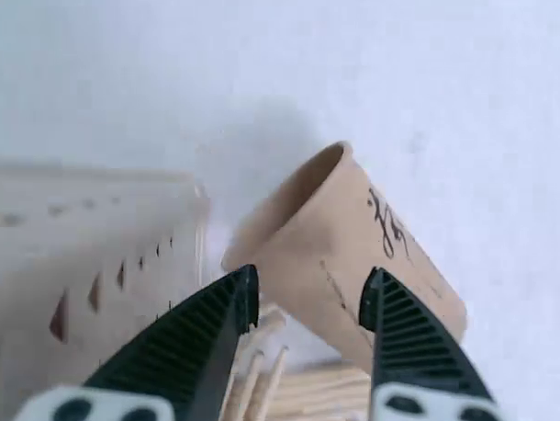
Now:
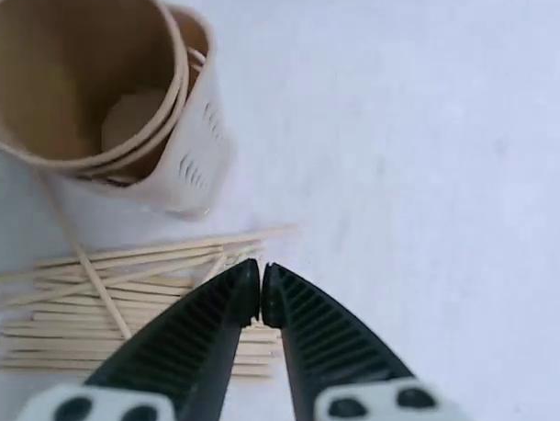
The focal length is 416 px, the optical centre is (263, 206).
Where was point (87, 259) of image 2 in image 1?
hidden
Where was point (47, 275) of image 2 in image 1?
hidden
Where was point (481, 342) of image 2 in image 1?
out of view
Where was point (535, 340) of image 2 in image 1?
out of view
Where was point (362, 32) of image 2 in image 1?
out of view
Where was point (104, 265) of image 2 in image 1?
hidden
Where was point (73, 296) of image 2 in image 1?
hidden
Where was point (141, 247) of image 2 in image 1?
hidden
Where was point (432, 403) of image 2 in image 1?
on the gripper
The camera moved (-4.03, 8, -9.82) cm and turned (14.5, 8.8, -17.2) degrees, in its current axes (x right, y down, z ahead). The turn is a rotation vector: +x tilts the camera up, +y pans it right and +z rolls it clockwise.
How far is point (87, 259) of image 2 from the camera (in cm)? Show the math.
Match in image 1: hidden, so can't triangulate
Depth ≈ 29.4 cm
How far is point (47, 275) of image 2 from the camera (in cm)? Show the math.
Match in image 1: hidden, so can't triangulate
Depth ≈ 29.1 cm
